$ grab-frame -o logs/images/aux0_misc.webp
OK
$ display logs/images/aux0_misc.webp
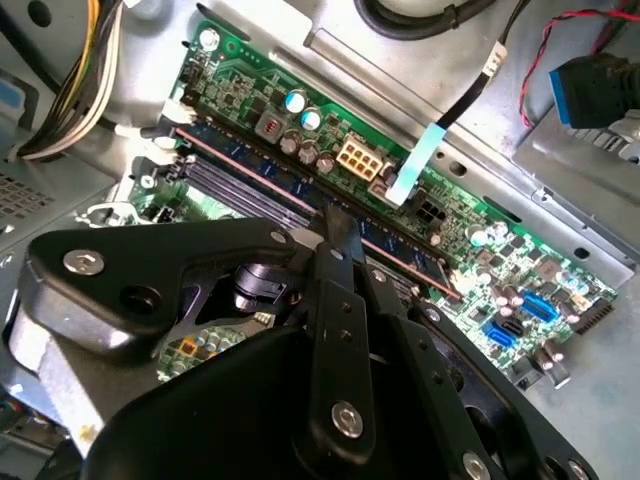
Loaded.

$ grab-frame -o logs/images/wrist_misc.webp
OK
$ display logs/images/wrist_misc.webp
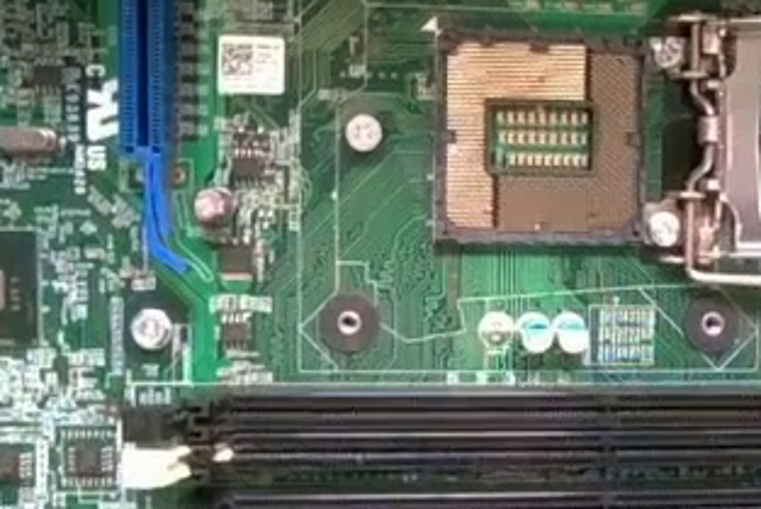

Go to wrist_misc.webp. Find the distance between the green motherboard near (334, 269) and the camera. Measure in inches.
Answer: The estimated depth of the green motherboard near (334, 269) from the camera is 7.6 inches.
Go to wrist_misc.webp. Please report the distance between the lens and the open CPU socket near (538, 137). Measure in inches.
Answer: The scene depth at the open CPU socket near (538, 137) is 7.7 inches.
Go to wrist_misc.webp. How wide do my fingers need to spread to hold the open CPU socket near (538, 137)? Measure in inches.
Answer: The open CPU socket near (538, 137) has a width of 1.5 inches.
